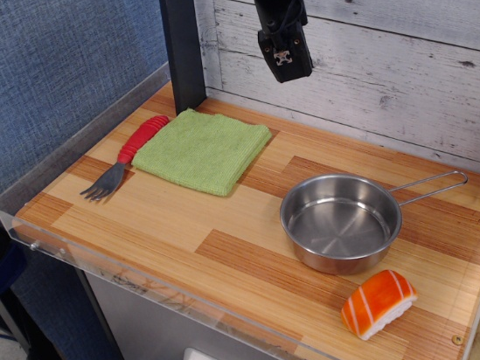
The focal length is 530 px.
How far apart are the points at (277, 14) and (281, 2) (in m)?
0.01
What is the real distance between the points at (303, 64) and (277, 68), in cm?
2.1
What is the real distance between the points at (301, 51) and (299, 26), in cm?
1.7
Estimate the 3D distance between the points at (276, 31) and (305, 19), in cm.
9.9
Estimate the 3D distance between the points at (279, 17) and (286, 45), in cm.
1.9
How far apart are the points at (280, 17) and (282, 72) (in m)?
0.06
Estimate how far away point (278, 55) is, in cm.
35.4
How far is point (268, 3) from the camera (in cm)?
34.9
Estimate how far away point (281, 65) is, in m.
0.38
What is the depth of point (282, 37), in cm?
35.2
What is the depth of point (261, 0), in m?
0.35
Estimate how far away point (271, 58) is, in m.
0.37
